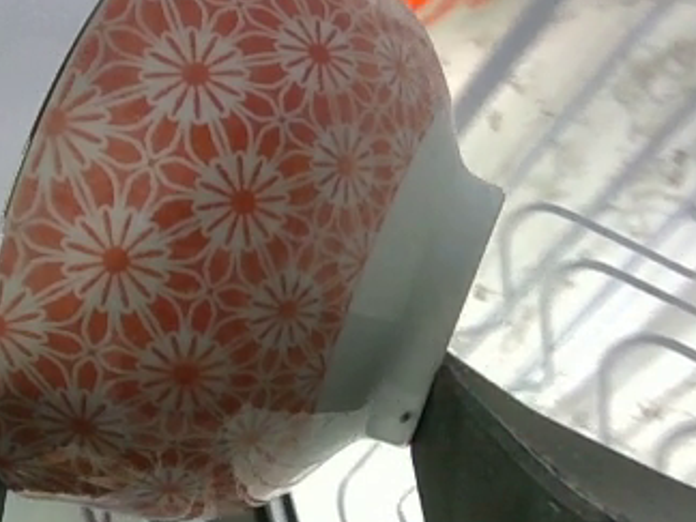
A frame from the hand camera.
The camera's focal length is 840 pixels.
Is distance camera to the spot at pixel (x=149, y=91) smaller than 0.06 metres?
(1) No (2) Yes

1

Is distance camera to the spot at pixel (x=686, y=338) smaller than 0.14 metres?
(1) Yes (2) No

2

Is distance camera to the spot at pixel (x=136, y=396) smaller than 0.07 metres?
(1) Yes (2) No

2

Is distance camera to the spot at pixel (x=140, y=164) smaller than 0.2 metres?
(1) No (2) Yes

2

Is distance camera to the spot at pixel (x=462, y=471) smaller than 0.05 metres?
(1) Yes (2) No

2

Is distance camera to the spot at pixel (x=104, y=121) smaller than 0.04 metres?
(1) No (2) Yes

1

